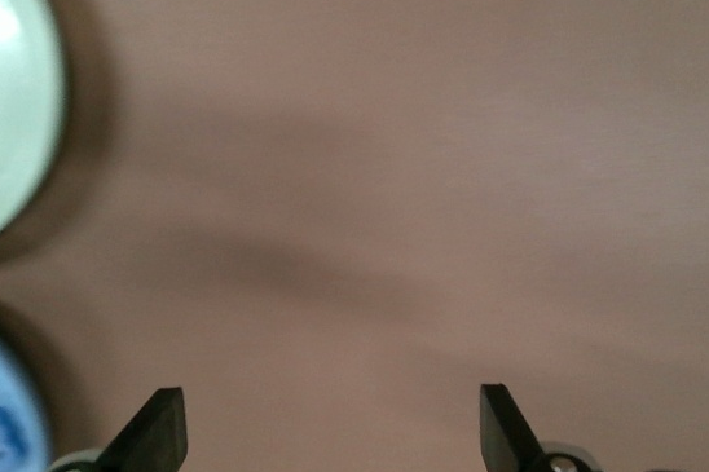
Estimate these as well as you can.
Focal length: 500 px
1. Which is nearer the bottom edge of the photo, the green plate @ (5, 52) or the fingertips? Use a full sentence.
The fingertips are nearer the bottom of the photo than the green plate @ (5, 52).
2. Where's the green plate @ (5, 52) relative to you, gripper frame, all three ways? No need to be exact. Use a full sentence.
The three-part move needed to put the fingertips on the green plate is 172 mm left, 129 mm up and 106 mm forward.
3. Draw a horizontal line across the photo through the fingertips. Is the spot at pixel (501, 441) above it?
No.
